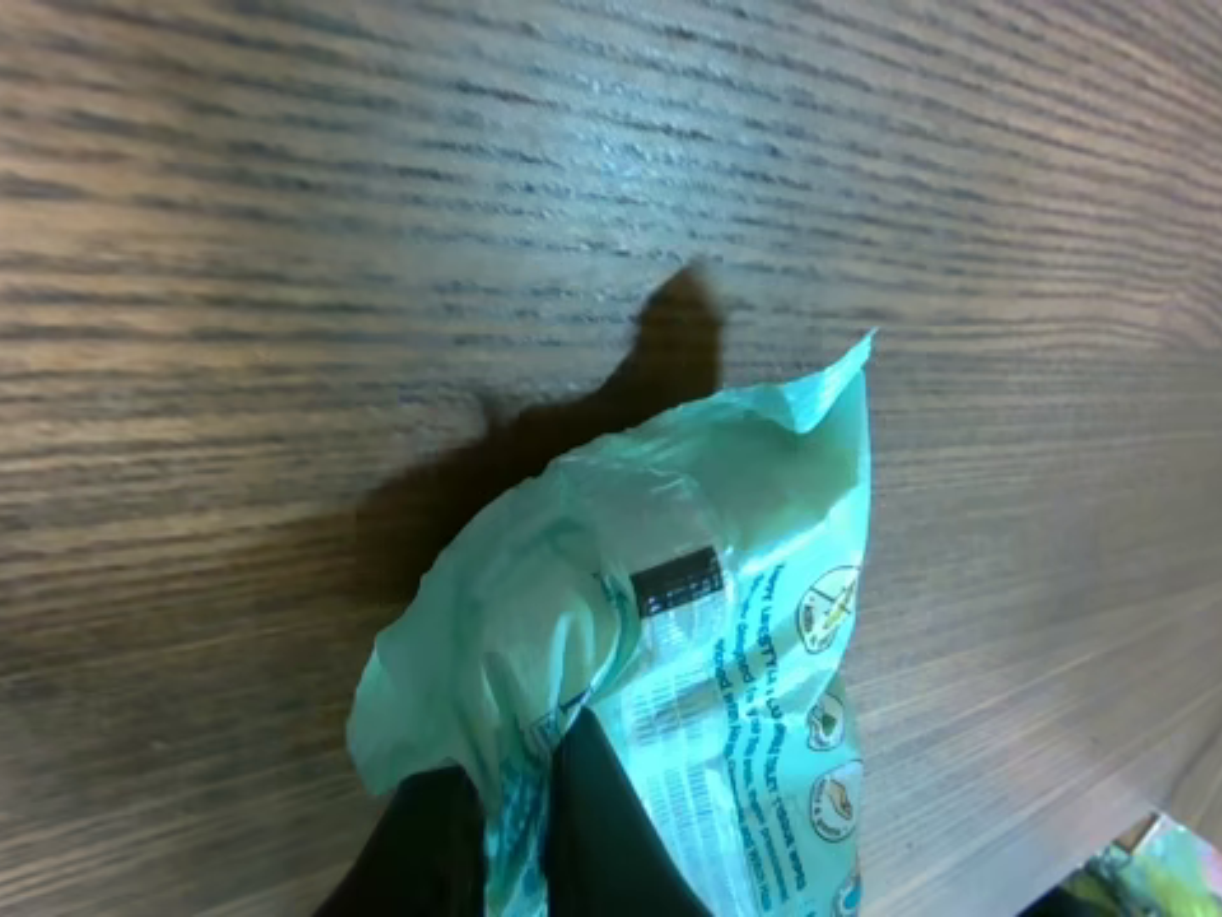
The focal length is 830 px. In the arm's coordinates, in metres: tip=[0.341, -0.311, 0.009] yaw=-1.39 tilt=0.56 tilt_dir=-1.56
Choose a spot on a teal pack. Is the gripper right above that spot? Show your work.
Teal pack: pixel (640, 594)
Spot straight below the gripper: (433, 645)
Error right in the image ≈ 0.014 m
Error up in the image ≈ 0.020 m
Image right, in the arm's axes = (cos(yaw), sin(yaw)) = (cos(-1.39), sin(-1.39)) = (0.180, -0.984)
Image up, in the arm's axes = (-sin(yaw), cos(yaw)) = (0.984, 0.180)
Move = error right * image right + error up * image up = 0.014 * (0.180, -0.984) + 0.020 * (0.984, 0.180) = (0.022, -0.010) m
Target = tip + move = (0.341, -0.311) + (0.022, -0.010) = (0.363, -0.321) m
Distance to move = sqrt(0.022^2 + (-0.010)^2) = 0.024 m
Lined up (within 0.02 m)? 0.024 >= 0.02, so no
